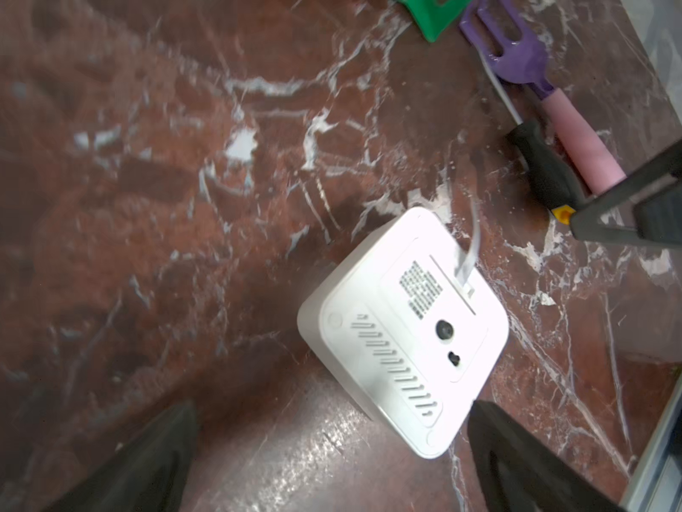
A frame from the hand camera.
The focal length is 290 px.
Between the black-and-yellow screwdriver at column 544, row 172 and the white strip at column 468, row 266, the one that lies farther from the camera is the black-and-yellow screwdriver.
The white strip at column 468, row 266 and the pink handle at column 583, row 144 sit about 8.4 inches from each other.
The range from the camera to the pink handle at column 583, row 144 is 10.4 inches.
The estimated depth of the surface at column 253, row 195 from the camera is 6.1 inches.
The range from the camera to the surface at column 47, row 287 is 4.5 inches.
The surface at column 637, row 42 sits 15.6 inches from the camera.
Along the camera's viewing axis, the surface at column 667, row 400 is 10.8 inches out.
The surface at column 347, row 64 has a depth from the camera of 7.7 inches.
